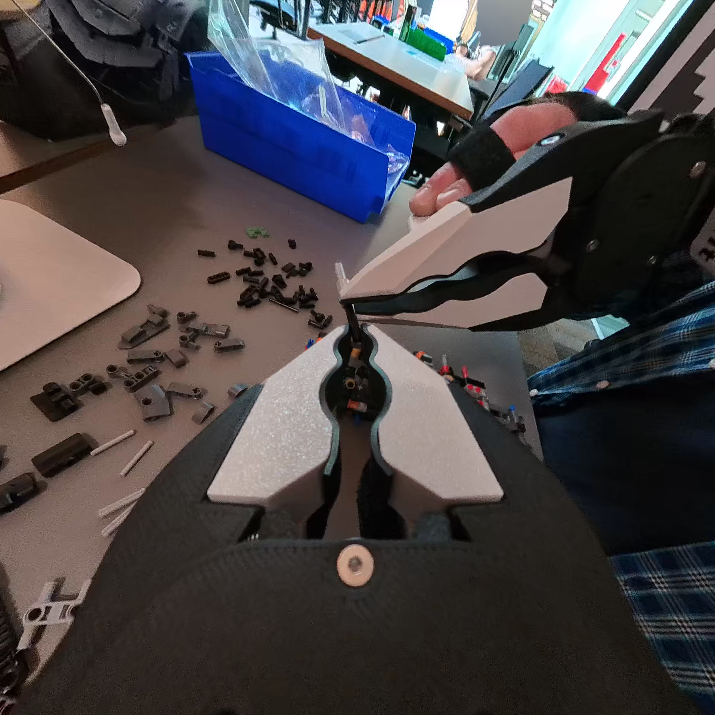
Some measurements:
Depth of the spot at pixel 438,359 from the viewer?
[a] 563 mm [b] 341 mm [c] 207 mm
b
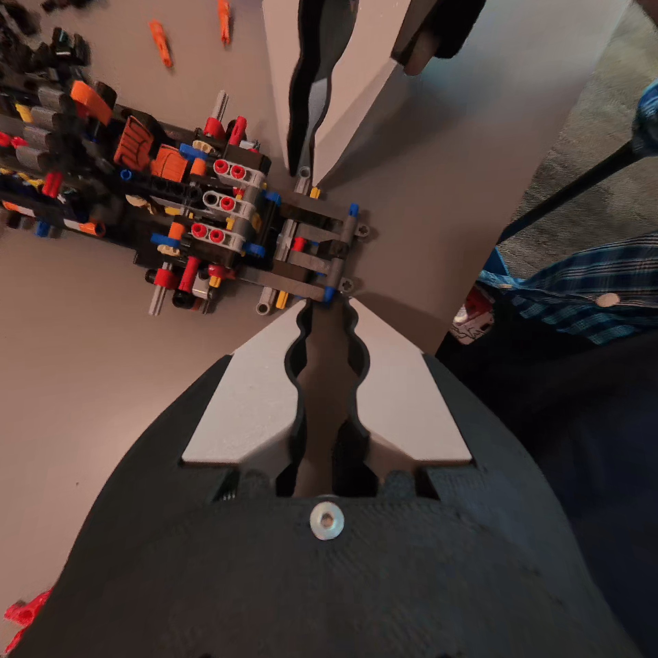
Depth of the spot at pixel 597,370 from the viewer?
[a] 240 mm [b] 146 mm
b
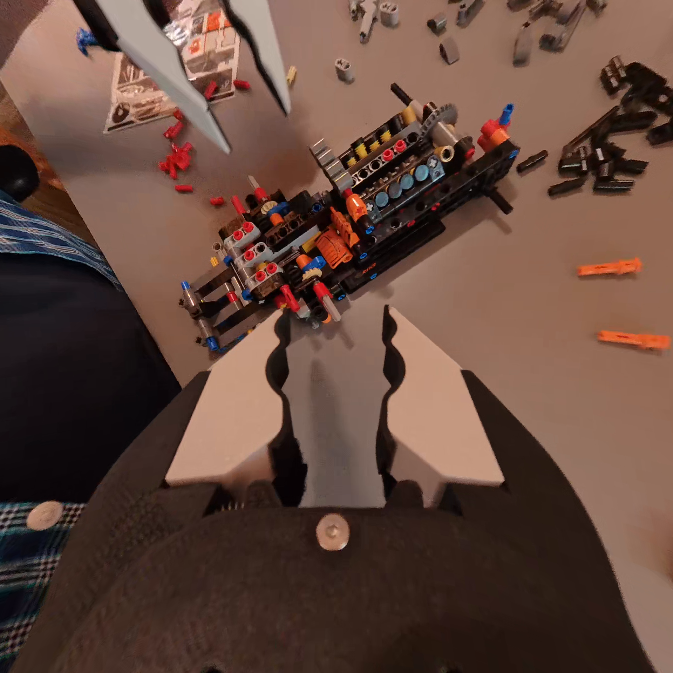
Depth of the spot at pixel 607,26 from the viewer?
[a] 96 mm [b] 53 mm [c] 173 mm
c
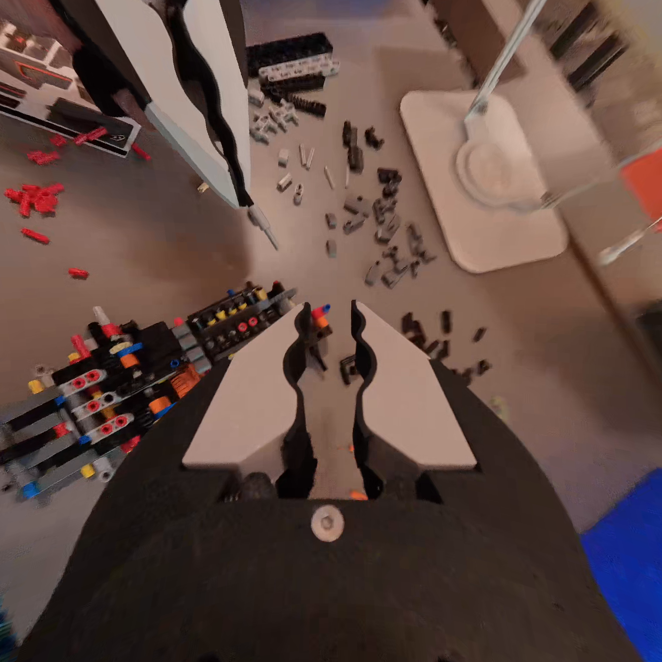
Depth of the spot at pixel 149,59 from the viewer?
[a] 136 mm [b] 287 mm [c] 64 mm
a
